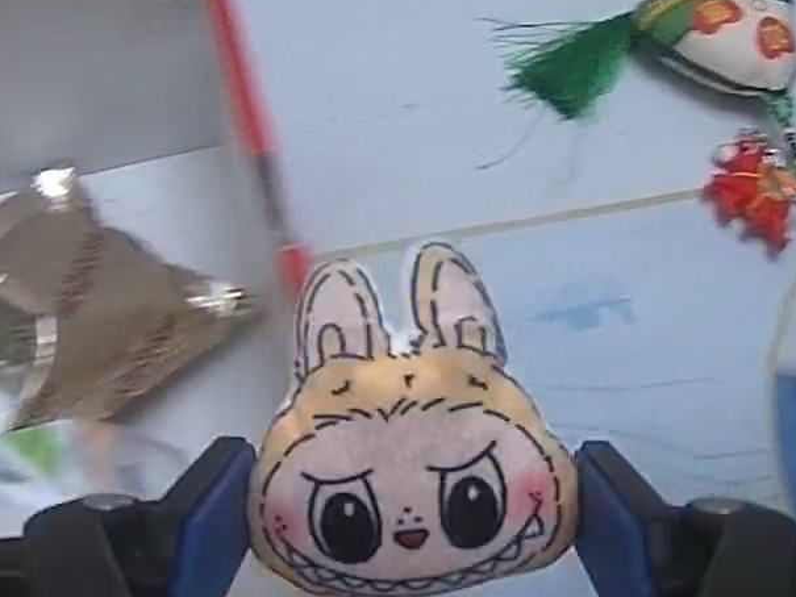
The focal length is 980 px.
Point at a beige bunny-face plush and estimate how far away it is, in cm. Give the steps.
Position in the image: (408, 472)
Edges: (258, 451), (529, 400)
Span in the image = √((529 - 258)² + (451 - 400)²) = 276 px
Physical span ≈ 4.0 cm
Depth = focal length × physical span / span in the image = 980 × 4.0 / 276 = 14.2 cm
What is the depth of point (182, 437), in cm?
30.2
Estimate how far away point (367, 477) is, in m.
0.135
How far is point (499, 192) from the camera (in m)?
0.372
